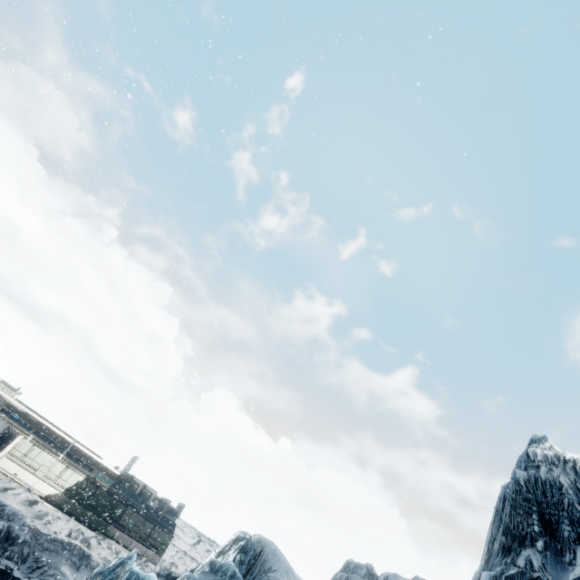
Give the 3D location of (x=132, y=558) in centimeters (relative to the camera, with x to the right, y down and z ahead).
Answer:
(-483, 825, 891)

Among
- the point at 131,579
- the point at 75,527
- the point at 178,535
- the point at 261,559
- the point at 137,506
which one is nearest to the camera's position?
the point at 261,559

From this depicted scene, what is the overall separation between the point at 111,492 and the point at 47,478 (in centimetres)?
588

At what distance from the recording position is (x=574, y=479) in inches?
686

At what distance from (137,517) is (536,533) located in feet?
111

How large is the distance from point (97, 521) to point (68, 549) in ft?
51.3

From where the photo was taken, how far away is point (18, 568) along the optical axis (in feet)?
43.7

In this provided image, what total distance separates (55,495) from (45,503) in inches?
33.1

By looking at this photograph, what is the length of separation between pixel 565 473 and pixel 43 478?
41.5m

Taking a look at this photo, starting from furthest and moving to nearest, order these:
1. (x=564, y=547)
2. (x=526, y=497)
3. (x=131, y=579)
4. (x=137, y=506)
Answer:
(x=137, y=506)
(x=526, y=497)
(x=564, y=547)
(x=131, y=579)

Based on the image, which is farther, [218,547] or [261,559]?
[218,547]

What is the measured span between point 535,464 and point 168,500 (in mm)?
35081

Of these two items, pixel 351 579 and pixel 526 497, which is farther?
pixel 351 579

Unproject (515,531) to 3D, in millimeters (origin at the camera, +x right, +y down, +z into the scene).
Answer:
(12437, 13338, 16016)

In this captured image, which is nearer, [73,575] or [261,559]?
[261,559]

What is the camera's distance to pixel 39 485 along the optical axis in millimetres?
26703

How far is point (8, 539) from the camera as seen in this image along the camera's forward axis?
13945mm

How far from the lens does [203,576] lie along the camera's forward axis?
20.6 ft

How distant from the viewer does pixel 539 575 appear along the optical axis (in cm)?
1341

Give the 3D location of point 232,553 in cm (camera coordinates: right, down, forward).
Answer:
(-151, 690, 760)

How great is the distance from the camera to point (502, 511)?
18.2 meters

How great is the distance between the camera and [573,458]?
60.8ft

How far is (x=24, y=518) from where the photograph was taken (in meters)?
15.7
